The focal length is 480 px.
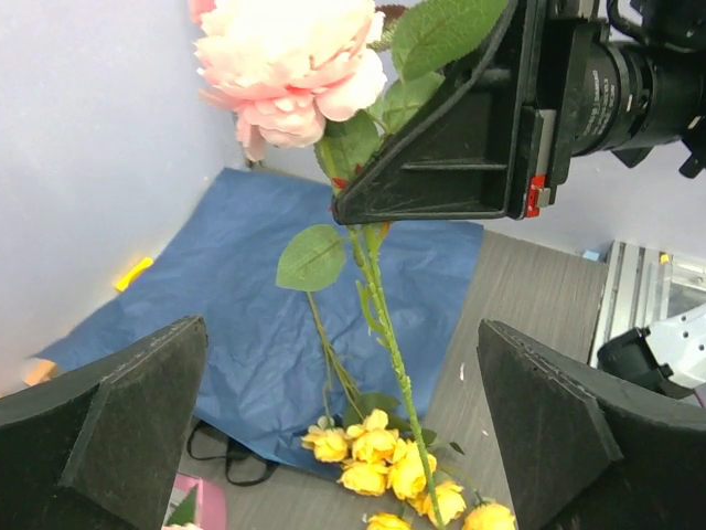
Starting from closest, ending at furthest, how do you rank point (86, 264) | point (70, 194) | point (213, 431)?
1. point (213, 431)
2. point (70, 194)
3. point (86, 264)

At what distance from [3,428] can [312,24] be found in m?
0.15

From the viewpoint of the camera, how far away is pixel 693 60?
0.24 metres

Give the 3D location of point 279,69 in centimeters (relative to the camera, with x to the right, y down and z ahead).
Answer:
(-2.6, -6.8, 16.6)

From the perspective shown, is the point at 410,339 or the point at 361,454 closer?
the point at 361,454

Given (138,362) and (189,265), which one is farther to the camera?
(189,265)

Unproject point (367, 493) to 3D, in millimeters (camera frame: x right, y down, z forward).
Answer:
(17, 266, 554)

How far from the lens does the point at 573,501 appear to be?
0.09 metres

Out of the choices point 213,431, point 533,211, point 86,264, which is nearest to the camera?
point 533,211

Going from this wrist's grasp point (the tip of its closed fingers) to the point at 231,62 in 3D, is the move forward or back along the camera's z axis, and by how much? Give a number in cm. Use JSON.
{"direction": "forward", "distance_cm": 2.3}

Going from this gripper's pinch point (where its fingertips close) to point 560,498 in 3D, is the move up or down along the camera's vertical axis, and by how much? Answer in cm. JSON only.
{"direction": "down", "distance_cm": 2.6}

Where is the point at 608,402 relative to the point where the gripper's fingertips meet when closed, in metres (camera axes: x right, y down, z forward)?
(0.047, 0.004, -0.070)

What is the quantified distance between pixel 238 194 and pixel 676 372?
75.9 cm

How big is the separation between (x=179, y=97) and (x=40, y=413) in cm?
85.8

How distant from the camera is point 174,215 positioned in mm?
900

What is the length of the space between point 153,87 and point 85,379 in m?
0.80

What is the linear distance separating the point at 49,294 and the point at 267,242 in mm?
351

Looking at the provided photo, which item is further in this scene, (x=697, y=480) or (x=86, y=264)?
(x=86, y=264)

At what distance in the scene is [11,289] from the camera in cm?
65.3

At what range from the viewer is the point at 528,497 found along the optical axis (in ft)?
0.35

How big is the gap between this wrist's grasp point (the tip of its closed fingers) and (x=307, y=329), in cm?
59.3

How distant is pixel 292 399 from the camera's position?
66.3cm

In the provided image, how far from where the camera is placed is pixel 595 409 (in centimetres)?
7.9

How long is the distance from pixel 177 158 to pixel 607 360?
752 mm

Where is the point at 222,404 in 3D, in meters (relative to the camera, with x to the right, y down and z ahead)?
(-0.175, 0.187, 0.635)

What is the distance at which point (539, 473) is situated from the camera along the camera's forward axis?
0.331ft

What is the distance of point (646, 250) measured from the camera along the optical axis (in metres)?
0.79
